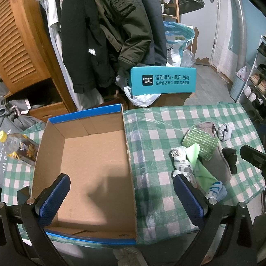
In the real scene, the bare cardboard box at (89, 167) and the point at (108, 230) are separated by 185mm, point to point.
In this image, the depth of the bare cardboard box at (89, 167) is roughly 338mm.
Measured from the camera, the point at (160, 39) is 428mm away.
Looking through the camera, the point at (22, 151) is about 245mm away.
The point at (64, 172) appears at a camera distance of 330mm.
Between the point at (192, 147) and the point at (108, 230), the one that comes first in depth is the point at (108, 230).
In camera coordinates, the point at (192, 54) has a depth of 544mm.
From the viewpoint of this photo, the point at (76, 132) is 380mm away.
